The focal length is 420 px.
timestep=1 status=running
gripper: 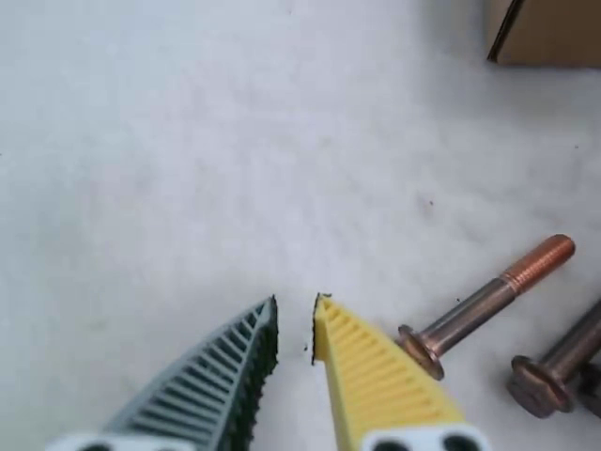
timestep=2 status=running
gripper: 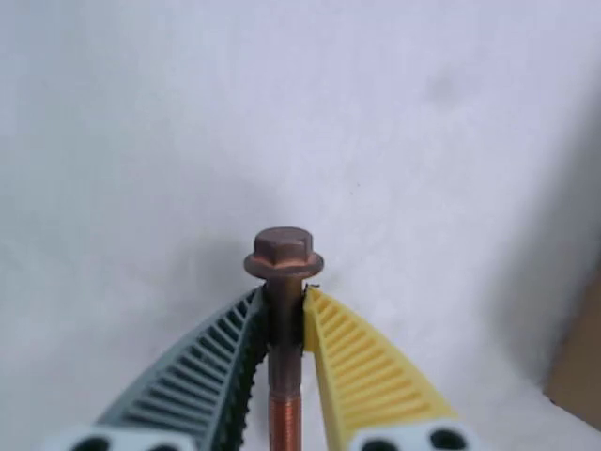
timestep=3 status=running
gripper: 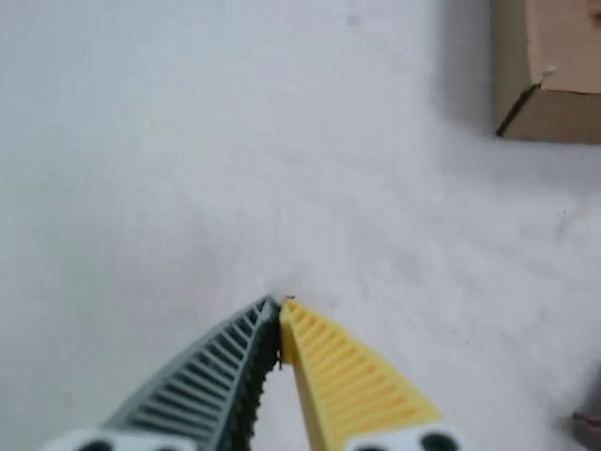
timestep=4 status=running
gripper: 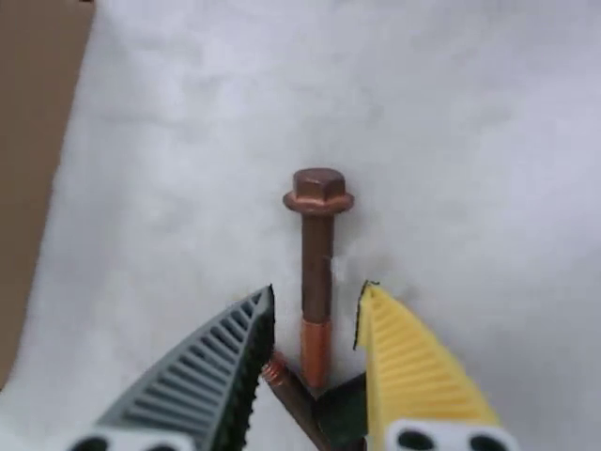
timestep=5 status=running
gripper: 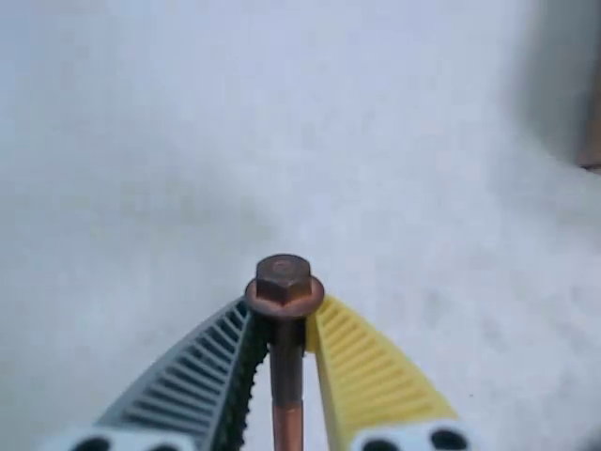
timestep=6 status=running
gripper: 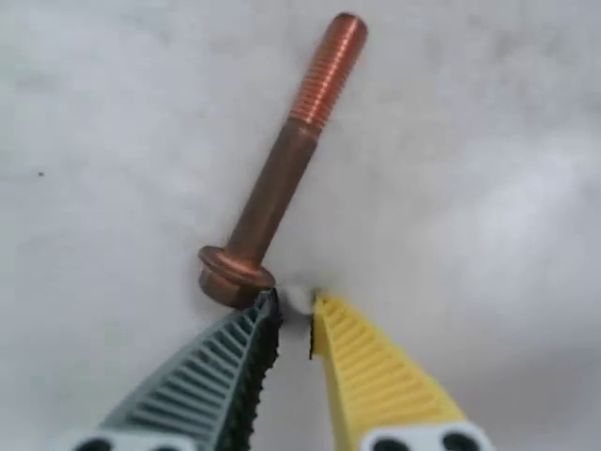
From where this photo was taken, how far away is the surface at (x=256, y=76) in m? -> 0.117 m
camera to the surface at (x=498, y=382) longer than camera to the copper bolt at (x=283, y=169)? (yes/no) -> yes
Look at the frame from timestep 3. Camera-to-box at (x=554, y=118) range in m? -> 0.189 m
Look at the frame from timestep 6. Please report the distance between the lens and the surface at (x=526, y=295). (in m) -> 0.133 m
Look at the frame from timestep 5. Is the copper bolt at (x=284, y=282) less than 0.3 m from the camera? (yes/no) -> yes
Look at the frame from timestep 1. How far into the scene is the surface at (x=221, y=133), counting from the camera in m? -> 0.195 m
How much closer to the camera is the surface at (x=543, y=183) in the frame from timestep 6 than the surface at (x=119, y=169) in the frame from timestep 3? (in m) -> 0.114 m
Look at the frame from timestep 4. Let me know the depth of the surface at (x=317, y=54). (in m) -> 0.131 m
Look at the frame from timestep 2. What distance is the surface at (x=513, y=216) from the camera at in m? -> 0.156 m
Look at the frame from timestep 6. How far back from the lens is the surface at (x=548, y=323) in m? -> 0.135 m
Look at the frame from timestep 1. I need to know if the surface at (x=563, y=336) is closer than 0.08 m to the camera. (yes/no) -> no
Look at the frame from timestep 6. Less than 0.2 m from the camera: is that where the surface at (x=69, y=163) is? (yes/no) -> yes
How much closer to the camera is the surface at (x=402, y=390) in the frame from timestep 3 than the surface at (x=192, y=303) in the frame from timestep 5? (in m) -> 0.093 m
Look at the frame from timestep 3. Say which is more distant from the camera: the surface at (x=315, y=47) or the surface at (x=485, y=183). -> the surface at (x=315, y=47)
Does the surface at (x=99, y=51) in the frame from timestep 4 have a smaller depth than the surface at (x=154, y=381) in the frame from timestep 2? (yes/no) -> no
